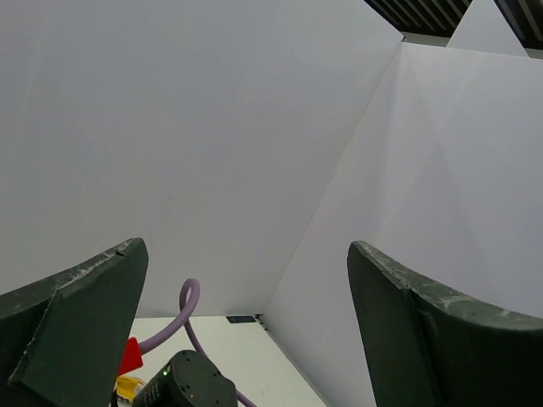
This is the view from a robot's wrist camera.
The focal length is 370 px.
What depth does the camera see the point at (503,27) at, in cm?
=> About 140.6cm.
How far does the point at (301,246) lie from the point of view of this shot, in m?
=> The depth is 1.189m.
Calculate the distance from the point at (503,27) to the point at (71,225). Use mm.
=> Around 1609mm, point to point.
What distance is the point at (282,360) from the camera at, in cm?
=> It's 106.0cm away.
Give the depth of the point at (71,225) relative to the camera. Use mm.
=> 753mm, roughly.
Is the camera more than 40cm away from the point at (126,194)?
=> Yes
